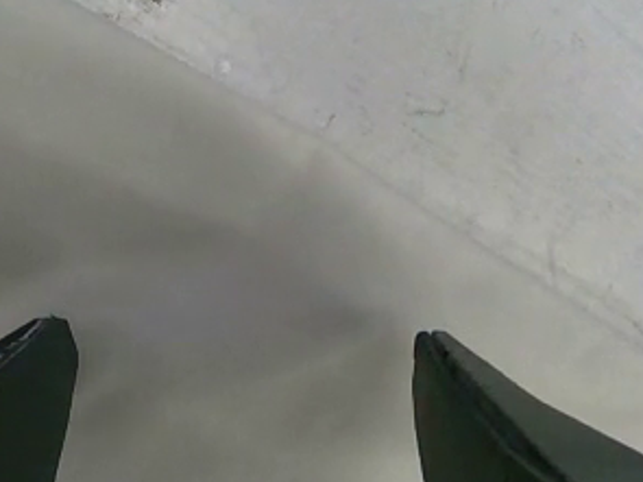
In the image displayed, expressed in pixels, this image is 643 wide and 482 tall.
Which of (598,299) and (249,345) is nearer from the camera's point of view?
(249,345)

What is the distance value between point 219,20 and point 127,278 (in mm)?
51

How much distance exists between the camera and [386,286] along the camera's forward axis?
0.181 metres

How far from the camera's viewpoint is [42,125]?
14.8cm

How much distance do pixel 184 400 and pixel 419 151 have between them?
0.069 metres

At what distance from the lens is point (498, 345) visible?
19.4cm

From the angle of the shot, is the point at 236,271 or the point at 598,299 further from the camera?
the point at 598,299

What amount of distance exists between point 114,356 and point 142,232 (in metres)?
0.024

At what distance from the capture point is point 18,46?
0.474 feet

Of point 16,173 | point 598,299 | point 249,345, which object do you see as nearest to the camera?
point 16,173

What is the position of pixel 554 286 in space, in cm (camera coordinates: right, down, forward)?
(5.3, 1.0, 19.8)

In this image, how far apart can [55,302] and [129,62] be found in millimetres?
45

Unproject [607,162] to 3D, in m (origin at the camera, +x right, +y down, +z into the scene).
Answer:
(0.064, -0.018, 0.198)

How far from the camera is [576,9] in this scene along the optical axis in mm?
188

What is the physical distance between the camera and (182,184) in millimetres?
160

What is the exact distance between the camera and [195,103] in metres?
0.158

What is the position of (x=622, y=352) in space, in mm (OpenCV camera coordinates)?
(71, 26, 207)

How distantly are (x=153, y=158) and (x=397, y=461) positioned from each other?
0.085 m

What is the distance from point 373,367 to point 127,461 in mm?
54

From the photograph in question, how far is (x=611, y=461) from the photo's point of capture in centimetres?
9.0

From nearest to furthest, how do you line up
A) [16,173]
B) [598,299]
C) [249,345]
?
1. [16,173]
2. [249,345]
3. [598,299]

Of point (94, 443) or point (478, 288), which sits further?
point (478, 288)

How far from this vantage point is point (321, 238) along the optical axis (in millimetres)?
173
